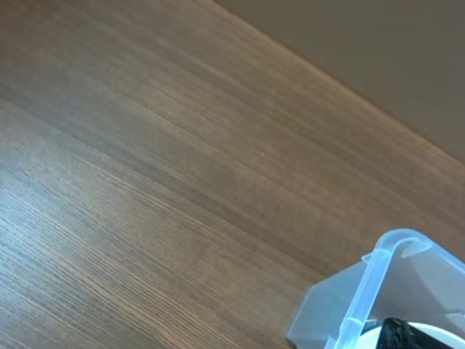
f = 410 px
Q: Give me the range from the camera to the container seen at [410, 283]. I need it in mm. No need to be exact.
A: 330
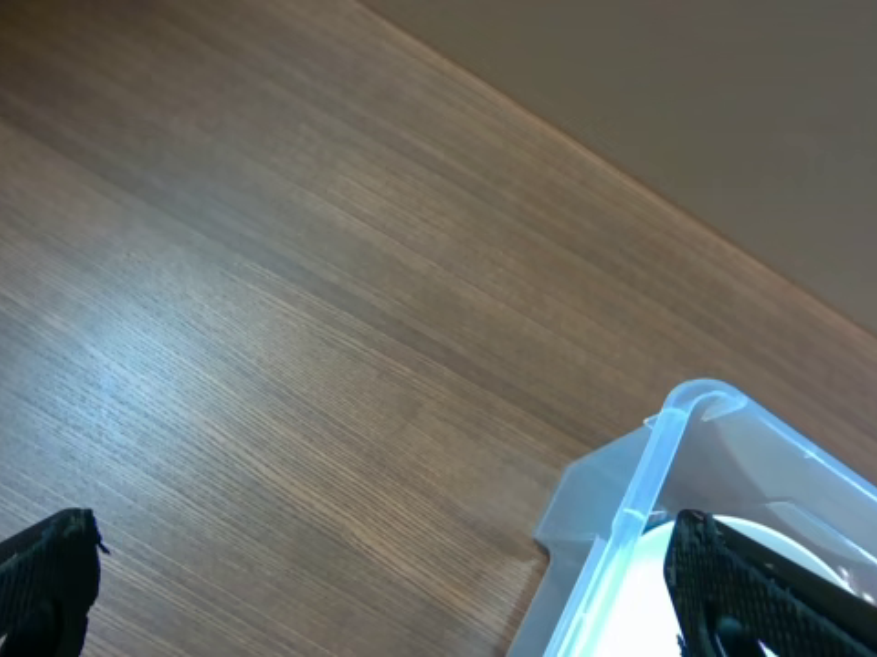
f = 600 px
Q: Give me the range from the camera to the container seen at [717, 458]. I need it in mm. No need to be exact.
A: 331
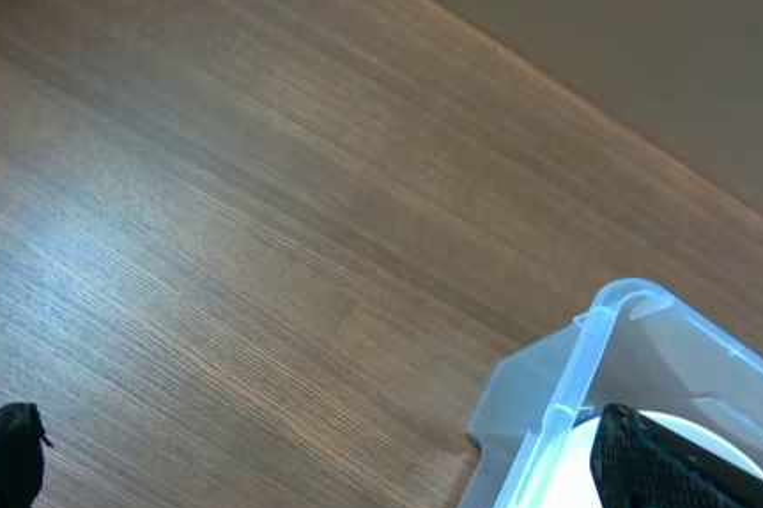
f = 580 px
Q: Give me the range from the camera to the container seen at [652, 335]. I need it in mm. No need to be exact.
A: 295
